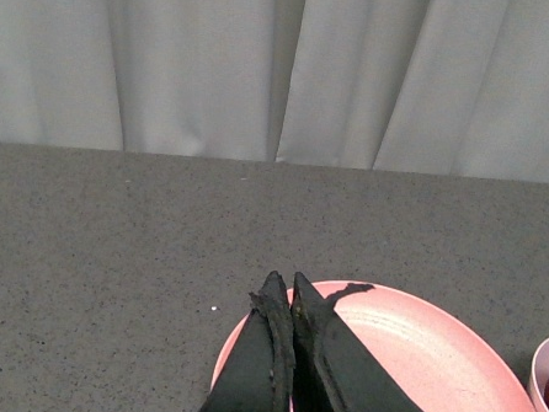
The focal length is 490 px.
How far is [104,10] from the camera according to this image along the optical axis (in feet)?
1.713

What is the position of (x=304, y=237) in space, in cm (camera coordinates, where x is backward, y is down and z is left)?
(-52.8, 3.4, -3.1)

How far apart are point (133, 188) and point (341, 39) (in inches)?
11.37

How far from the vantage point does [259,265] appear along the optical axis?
19.16 inches

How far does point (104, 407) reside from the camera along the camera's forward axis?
0.349 meters

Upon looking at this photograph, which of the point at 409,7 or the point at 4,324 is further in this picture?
the point at 409,7

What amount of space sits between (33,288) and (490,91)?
545 millimetres

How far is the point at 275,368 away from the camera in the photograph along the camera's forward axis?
0.237 ft

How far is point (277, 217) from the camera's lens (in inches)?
21.75

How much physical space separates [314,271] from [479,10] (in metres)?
0.321

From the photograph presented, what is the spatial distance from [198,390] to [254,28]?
37.4cm

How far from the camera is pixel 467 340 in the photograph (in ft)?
1.338

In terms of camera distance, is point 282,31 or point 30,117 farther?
point 30,117

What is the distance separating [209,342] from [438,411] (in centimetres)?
18.2

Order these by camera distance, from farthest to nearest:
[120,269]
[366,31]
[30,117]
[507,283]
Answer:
[30,117], [366,31], [507,283], [120,269]

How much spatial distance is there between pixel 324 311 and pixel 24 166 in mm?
589

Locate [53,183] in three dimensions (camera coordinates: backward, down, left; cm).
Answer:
(-55.6, -2.6, 25.9)

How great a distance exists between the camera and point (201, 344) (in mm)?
403

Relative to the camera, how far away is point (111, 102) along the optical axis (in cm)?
58.9

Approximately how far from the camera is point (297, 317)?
8.5cm

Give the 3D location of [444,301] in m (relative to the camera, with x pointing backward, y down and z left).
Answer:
(-0.479, 0.091, -0.160)

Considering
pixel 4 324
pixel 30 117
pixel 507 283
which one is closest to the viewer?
pixel 4 324

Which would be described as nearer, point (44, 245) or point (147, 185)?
point (44, 245)
